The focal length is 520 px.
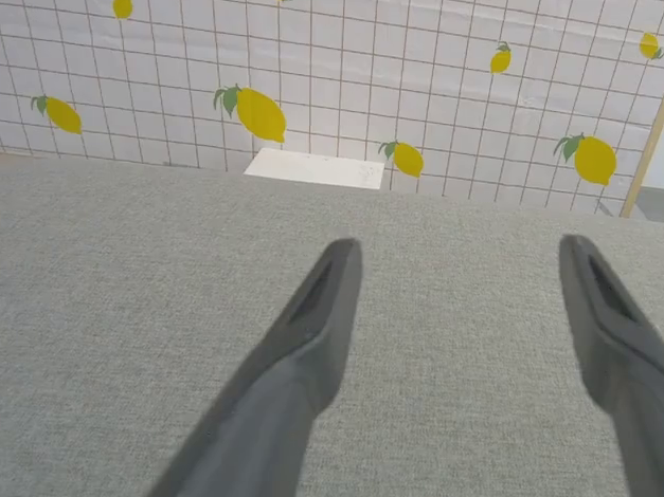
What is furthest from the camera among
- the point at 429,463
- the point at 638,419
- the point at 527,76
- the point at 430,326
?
the point at 527,76

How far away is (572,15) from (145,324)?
2.479ft

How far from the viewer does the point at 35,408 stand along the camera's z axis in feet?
0.797

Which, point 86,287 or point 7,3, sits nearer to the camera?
point 86,287

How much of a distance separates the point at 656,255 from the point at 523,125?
1.827ft

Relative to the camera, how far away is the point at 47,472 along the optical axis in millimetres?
219

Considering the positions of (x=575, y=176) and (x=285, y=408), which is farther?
(x=575, y=176)

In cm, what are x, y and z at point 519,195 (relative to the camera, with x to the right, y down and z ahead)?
(34.1, -9.9, 90.4)

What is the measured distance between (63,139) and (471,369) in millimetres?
983

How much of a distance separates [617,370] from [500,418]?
16.3 centimetres

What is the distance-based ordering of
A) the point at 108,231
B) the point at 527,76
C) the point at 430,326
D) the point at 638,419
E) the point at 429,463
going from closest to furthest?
the point at 638,419
the point at 429,463
the point at 430,326
the point at 108,231
the point at 527,76

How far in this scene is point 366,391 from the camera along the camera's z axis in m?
0.244

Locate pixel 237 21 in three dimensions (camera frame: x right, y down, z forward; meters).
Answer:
(-0.147, -0.359, 0.837)

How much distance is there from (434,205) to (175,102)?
678 mm

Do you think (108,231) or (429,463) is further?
(108,231)

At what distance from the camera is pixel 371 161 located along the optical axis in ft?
3.078

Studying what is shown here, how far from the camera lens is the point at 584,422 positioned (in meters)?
0.224

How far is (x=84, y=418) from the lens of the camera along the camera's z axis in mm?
238

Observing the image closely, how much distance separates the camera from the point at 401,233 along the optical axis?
0.360 metres

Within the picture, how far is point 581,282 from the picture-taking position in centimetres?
9.3

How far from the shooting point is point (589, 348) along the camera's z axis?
87 mm

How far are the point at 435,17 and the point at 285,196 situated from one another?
0.525m

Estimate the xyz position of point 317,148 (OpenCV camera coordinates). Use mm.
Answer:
(-25, -181, 943)
